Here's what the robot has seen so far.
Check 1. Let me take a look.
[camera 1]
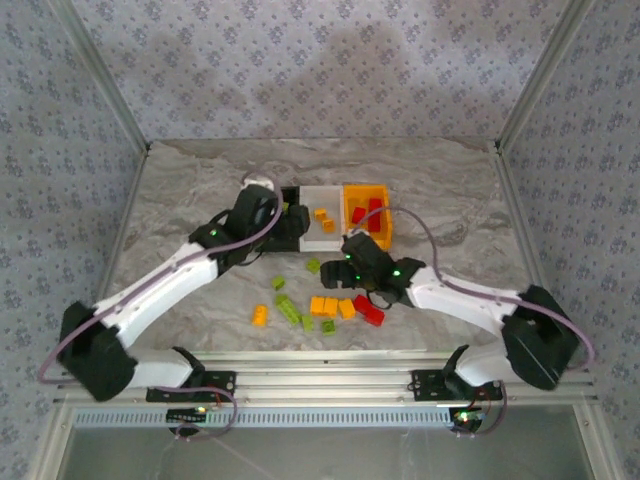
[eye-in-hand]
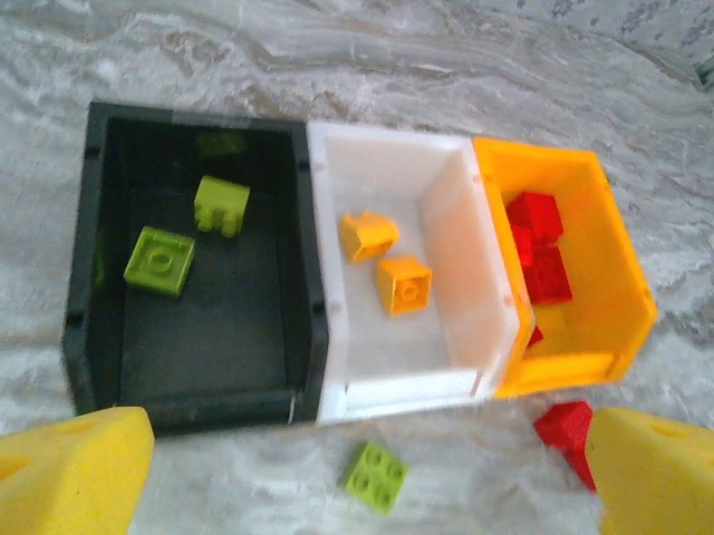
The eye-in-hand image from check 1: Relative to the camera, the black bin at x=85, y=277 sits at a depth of 20 centimeters.
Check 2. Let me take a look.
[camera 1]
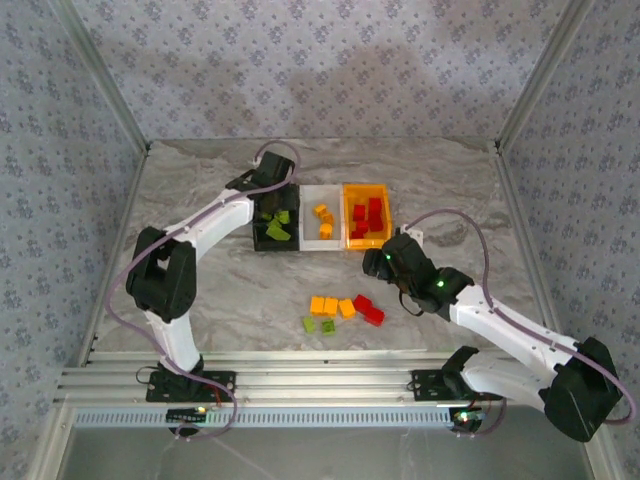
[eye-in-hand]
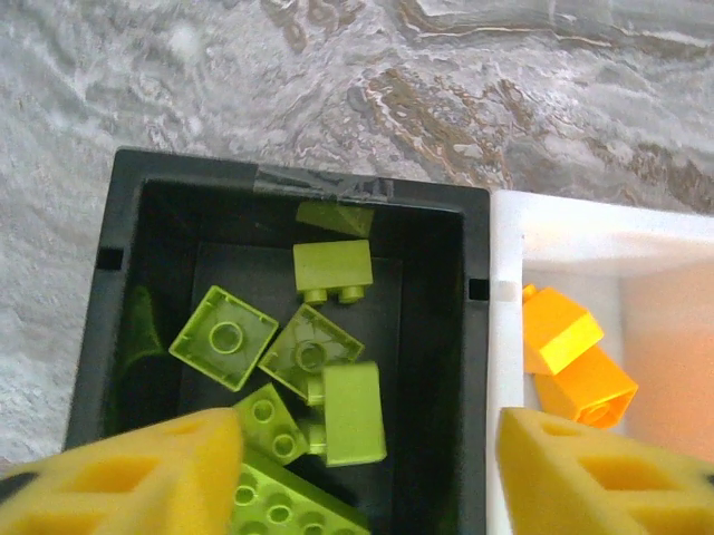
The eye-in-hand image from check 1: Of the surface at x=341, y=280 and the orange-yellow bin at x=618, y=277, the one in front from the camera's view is the surface at x=341, y=280.
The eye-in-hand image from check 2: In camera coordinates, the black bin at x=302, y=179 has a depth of 14 centimeters.
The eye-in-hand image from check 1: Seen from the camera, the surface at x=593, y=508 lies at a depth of 32 centimeters.
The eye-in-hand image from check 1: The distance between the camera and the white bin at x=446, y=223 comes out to 33 centimeters.
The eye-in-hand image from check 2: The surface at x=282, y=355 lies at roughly 18 centimeters from the camera.
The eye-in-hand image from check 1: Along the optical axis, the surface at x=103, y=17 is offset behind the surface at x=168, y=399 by 12 centimeters.
